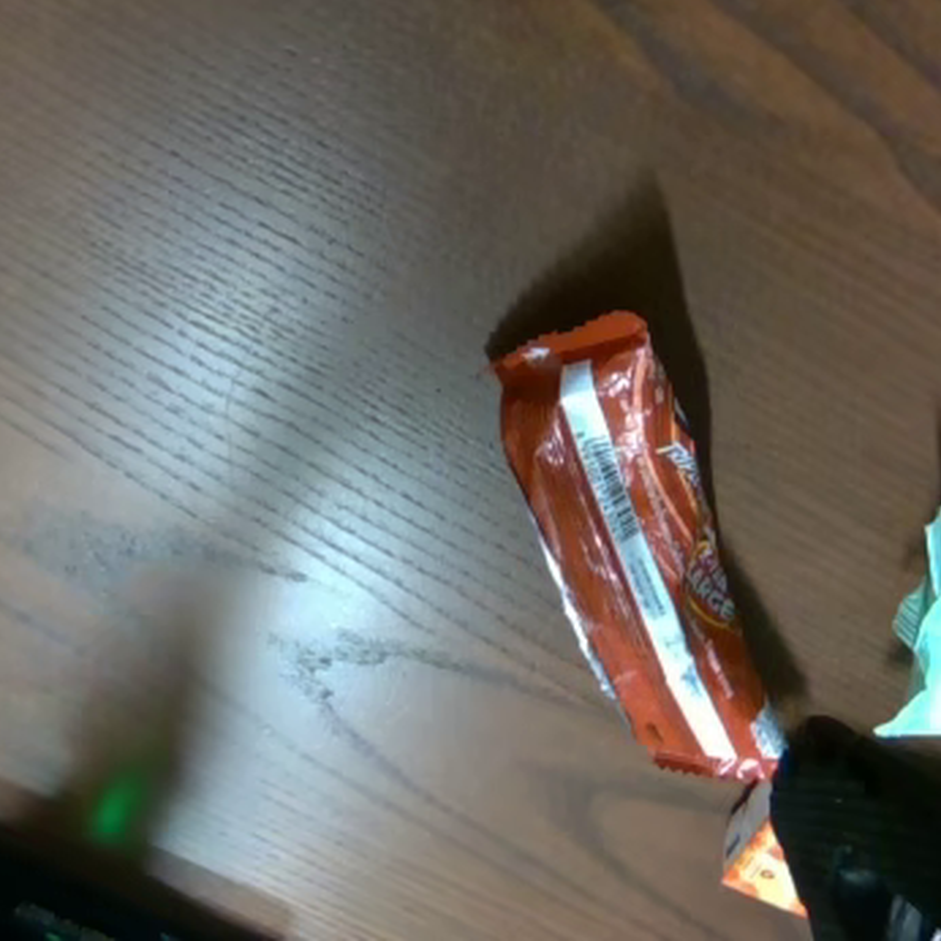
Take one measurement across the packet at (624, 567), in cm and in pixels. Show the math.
Physical span ~ 4.7 cm
Edges: (561, 592), (716, 533)
Span in pixels = sqrt((716 - 561)**2 + (592 - 533)**2) = 166 px
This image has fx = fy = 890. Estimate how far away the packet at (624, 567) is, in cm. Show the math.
Distance = focal length * physical span / span in pixels = 890 * 4.7 / 166 = 25.2 cm
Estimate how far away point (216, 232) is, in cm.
25.2
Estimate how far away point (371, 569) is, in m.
0.30
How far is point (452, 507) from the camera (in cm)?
28.3
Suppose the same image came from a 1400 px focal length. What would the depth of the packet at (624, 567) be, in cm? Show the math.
Distance = focal length * physical span / span in pixels = 1400 * 4.7 / 166 = 39.6 cm
